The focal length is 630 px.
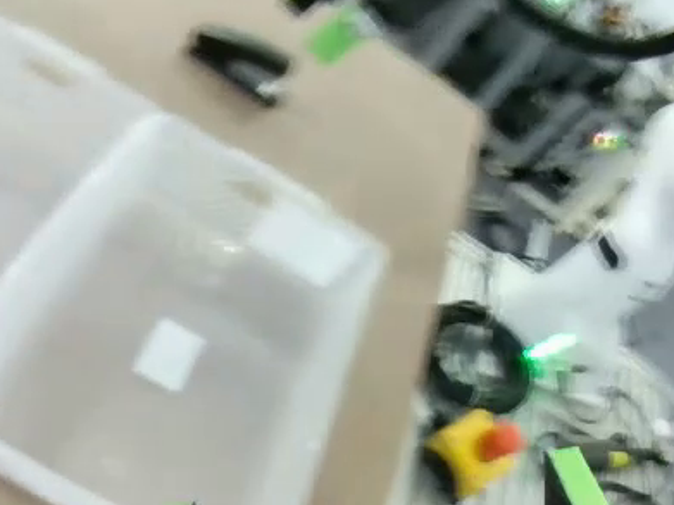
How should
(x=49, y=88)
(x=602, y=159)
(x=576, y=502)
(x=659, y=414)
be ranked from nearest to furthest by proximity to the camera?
(x=576, y=502), (x=49, y=88), (x=659, y=414), (x=602, y=159)

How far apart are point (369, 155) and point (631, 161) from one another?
2120 mm

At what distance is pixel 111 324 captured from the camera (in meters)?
0.43

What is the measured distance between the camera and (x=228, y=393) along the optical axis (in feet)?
1.46

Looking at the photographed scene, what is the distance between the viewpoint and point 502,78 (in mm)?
2371

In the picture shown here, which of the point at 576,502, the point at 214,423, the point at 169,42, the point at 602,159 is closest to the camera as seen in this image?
the point at 576,502

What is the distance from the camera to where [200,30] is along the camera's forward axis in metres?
0.63

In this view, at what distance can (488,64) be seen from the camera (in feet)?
8.05

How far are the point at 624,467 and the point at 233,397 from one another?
24.88 inches

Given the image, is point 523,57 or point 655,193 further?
point 523,57

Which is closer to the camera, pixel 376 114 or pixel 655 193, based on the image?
pixel 655 193

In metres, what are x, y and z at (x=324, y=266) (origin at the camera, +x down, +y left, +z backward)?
(0.011, 0.010, -0.530)

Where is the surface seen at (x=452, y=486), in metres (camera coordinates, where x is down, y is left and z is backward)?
(0.256, -0.127, -0.647)

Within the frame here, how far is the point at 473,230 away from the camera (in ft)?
7.73

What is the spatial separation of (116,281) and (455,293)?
1.689ft

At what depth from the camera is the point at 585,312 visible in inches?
29.32

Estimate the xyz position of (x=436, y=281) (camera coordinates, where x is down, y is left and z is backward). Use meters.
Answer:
(0.029, -0.102, -0.634)

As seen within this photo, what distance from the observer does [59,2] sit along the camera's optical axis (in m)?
0.60

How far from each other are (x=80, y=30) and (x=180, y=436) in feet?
1.44

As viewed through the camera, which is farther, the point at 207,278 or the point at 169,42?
the point at 169,42

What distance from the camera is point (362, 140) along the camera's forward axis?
0.71 metres

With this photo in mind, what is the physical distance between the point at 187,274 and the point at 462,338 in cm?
41.8

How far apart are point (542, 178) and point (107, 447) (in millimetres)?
2685
